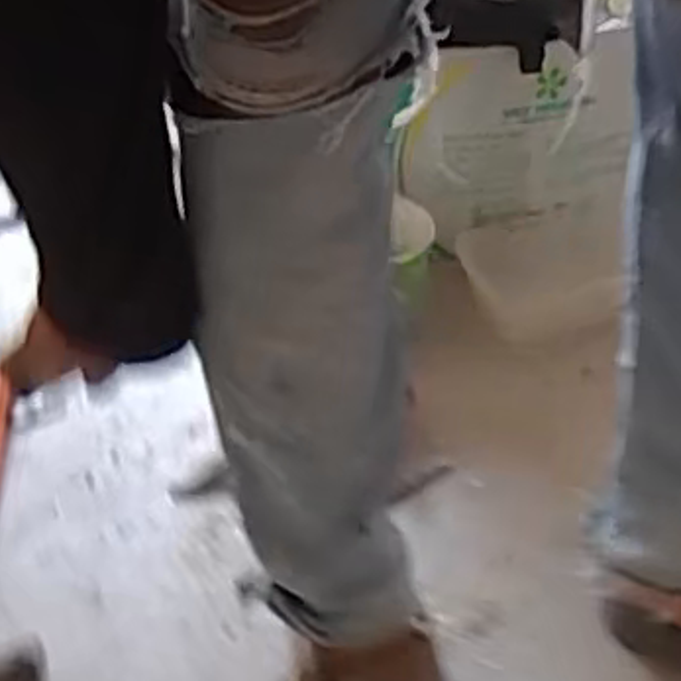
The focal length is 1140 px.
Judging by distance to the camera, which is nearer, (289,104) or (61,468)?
(289,104)

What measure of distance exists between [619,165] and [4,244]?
0.63m

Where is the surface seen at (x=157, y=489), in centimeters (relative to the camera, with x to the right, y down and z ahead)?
(-14.5, 11.8, 90.9)

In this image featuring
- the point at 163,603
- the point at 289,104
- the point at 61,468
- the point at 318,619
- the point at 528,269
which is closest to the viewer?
the point at 289,104

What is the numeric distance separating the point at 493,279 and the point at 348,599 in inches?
18.03

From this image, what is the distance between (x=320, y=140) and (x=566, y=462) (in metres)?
0.52

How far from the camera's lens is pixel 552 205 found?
1.08m

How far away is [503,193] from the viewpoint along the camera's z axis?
3.505 ft

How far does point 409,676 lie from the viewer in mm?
697

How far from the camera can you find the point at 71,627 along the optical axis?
804 millimetres

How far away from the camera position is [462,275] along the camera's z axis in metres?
1.06

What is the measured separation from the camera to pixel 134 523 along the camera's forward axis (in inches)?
34.88

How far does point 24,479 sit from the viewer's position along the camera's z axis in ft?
2.98

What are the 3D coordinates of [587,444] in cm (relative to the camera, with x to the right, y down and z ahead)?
(20.2, 8.4, 95.2)

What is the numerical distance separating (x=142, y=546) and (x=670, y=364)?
1.409 ft

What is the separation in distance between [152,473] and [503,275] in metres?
0.37

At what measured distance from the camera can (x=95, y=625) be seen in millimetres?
806

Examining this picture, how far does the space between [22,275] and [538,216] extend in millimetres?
535

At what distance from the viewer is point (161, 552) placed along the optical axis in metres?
0.86

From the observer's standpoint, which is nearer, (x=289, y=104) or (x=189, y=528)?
(x=289, y=104)

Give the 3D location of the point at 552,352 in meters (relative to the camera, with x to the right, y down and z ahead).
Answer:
(0.187, 0.010, 1.019)

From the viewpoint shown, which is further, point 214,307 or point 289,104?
point 214,307

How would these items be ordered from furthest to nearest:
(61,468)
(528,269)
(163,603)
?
(528,269), (61,468), (163,603)
